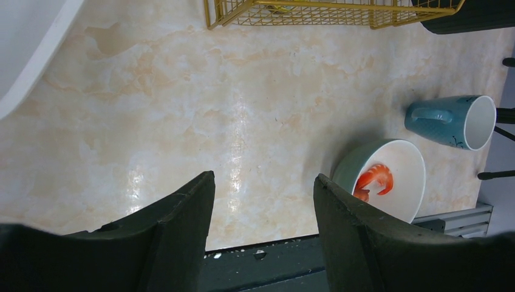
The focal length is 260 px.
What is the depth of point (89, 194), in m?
0.271
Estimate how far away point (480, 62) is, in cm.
53.6
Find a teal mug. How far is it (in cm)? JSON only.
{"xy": [453, 121], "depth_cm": 37.7}
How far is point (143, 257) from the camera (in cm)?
6.3
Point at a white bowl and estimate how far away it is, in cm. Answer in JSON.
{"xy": [392, 152], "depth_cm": 40.6}
